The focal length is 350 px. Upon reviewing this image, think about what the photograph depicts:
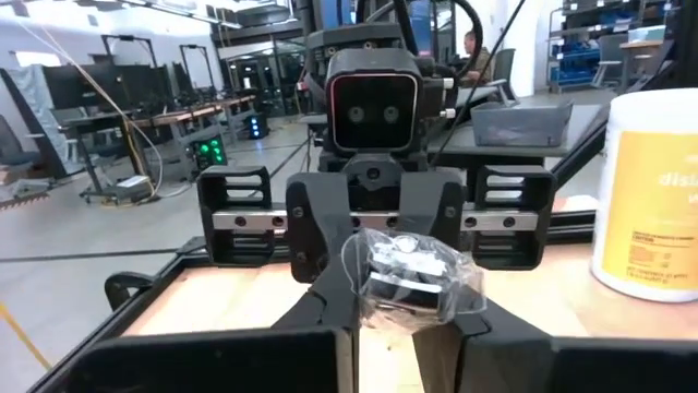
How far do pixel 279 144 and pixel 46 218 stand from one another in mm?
2910

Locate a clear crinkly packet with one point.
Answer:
(414,277)

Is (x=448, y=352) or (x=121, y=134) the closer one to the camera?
(x=448, y=352)

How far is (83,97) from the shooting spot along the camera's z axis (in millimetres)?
3736

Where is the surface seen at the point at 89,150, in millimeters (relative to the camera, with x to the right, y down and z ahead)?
(-3103, -591, 4143)

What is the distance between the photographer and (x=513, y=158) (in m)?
0.782

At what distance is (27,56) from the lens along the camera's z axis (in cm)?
426.8

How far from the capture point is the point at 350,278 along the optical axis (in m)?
0.082

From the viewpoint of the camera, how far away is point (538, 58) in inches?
211.88

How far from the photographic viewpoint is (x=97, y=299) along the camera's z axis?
214.0 cm

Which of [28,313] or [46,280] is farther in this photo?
[46,280]

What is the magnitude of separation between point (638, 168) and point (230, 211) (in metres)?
0.387

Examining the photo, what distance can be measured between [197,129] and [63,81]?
160.4 centimetres

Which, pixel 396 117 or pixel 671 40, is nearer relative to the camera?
pixel 396 117

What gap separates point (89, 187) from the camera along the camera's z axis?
436.6cm

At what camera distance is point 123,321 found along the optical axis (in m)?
0.441

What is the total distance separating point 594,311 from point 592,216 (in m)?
0.208

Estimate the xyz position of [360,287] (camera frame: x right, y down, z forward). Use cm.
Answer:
(0.2, 1.9, 7.7)
